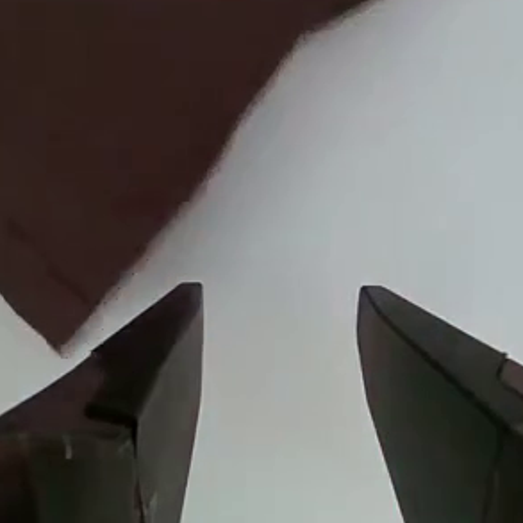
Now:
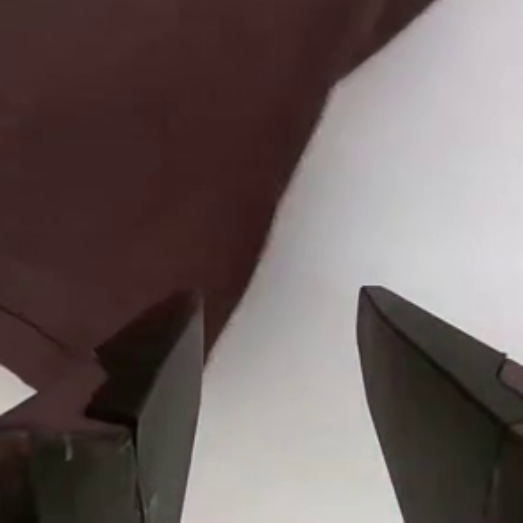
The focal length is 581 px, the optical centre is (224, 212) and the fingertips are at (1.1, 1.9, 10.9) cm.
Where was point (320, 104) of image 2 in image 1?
[287, 48]
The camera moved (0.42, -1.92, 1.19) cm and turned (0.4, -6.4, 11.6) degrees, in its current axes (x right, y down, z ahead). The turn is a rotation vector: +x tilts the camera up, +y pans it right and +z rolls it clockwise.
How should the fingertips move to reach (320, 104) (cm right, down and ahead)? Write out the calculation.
Same point in image 1: (287, 48)
Lens distortion: small
With the camera's turn undone = (287, 48) rotated by (-0.4, 6.4, -11.6) degrees = (318, 34)
Shift in y = 34 - 104 = -70 px
Pixels from centre = 34 - 212 = -178 px
Depth = (focal length * move down - pixels from centre * move ahead) / shift = (581 * (-1.92) - (-178) * 1.19) / (-70) = (-1115.52 - (-211.82)) / (-70) = -903.7 / (-70) = 12.9 cm
Right of the camera = (x - centre x) * depth / focal length = (320 - 224) * 12.9 / 581 = 2.1 cm
Down from the camera = (y - centre y) * depth / focal length = (104 - 212) * 12.9 / 581 = -2.4 cm
Offset = (right, down, depth) - fingertips = (2.1, -2.4, 12.9) - (1.1, 1.9, 10.9) = (1.0, -4.3, 2.0) cm
If I closed now, would that point be between the fingertips? no
